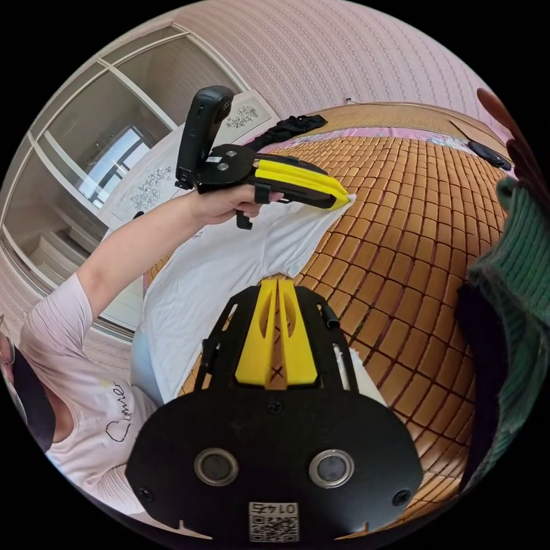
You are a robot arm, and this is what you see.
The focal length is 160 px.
Roughly how far is pixel (x=399, y=298) from pixel (x=213, y=230) in the actual scene?
(1) 168.6cm
(2) 23.9cm
(3) 45.8cm
(4) 87.9cm
(3) 45.8cm

Roughly how far is pixel (x=203, y=176) from pixel (x=271, y=252) in the actual scene?
(1) 30.1cm
(2) 56.9cm
(3) 15.9cm
(3) 15.9cm

Roughly how far is pixel (x=333, y=364) from pixel (x=254, y=336) in the actual scene?
(1) 2.1cm
(2) 3.8cm
(2) 3.8cm

distance from camera to pixel (x=203, y=176)?
(1) 13.8cm
(2) 27.1cm
(1) 13.8cm

Need to know how much deeper pixel (x=271, y=252) is than pixel (x=254, y=336).
(1) 9.8cm
(2) 2.5cm
(3) 4.9cm
(4) 19.3cm
(4) 19.3cm

Depth to pixel (x=265, y=253), please.
(1) 12.7cm
(2) 18.7cm
(3) 27.6cm
(3) 27.6cm

